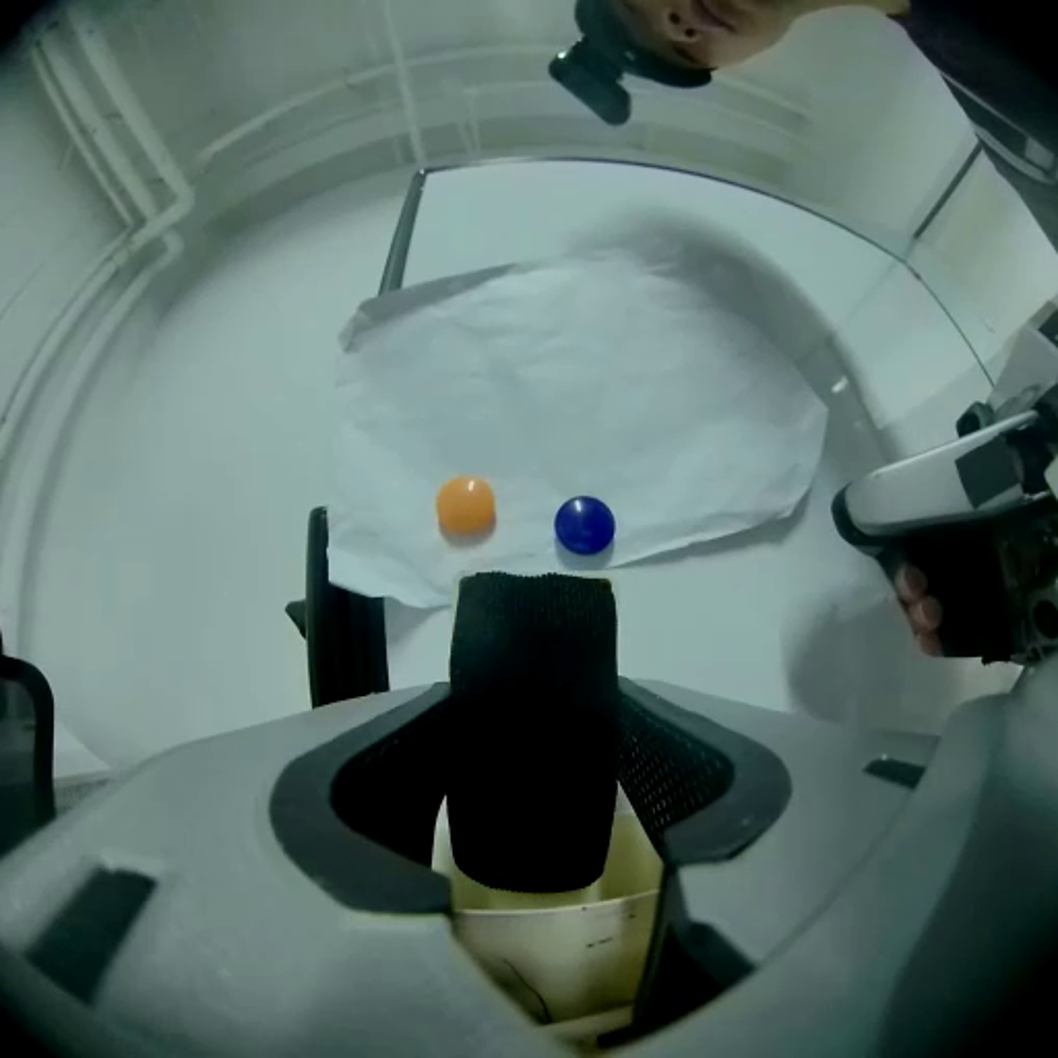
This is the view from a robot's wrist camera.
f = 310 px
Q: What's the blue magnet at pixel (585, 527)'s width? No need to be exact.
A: Around 3cm
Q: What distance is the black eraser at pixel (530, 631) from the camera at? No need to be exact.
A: Around 9cm
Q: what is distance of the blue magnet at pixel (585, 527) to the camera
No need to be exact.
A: Around 14cm
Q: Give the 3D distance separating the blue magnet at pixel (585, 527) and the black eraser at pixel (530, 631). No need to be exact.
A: Around 7cm
